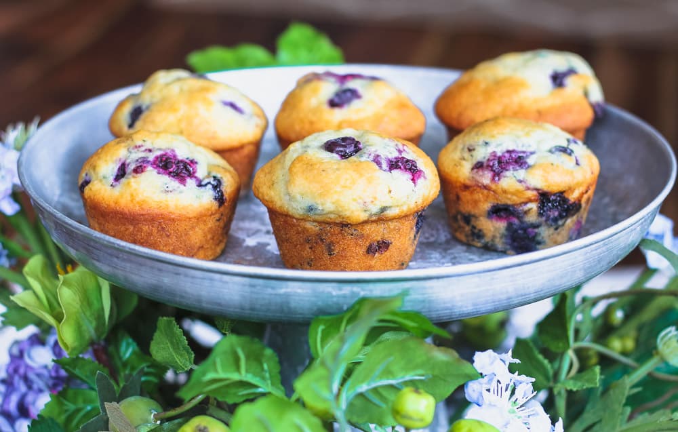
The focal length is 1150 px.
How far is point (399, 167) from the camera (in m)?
0.519
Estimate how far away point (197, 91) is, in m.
0.617
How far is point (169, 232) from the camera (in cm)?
54.1
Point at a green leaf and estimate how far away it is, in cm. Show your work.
Pixel: (399, 375)
Opposite edges: (339, 399), (461, 359)
Span in the image = sqrt((461 - 339)^2 + (399 - 359)^2) = 128 px
Real span: about 4.8 cm
Distance from the camera = focal length * real span / span in the image = 1150 * 4.8 / 128 = 43.1 cm
